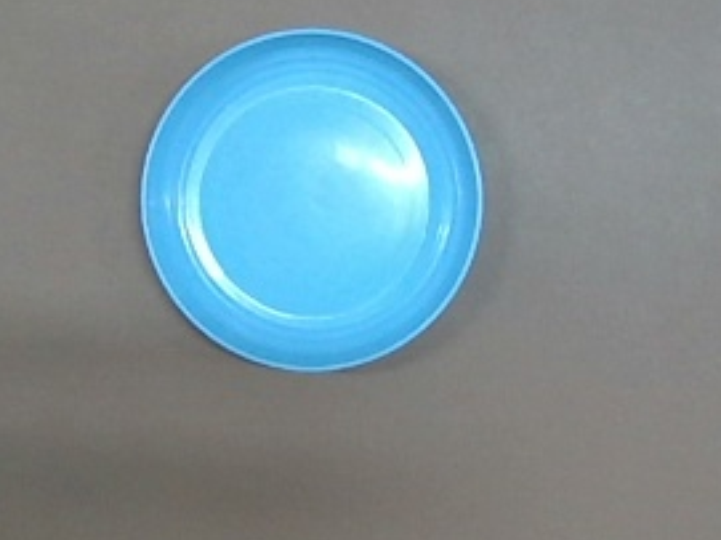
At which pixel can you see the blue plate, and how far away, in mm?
(315, 203), 615 mm
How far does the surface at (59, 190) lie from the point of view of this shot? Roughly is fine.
625 mm
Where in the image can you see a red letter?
not in this picture
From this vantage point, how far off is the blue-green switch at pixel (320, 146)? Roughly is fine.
not in this picture
